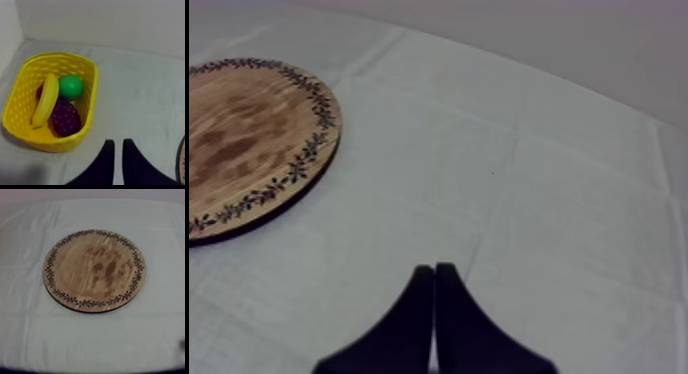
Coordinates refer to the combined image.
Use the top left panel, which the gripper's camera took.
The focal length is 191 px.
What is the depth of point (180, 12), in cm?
50.6
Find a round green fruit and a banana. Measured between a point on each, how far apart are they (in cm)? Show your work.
Round green fruit: at (70, 87), depth ≈ 44.7 cm
Banana: at (46, 100), depth ≈ 41.0 cm
Difference in the image plane ≈ 5.8 cm
Depth difference = 44.7 − 41.0 = 3.7 cm
Total distance = √(difference in the image plane² + depth difference²) = √(5.8² + 3.7²) = 6.9 cm
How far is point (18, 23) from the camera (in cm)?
58.1
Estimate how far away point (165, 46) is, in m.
0.612
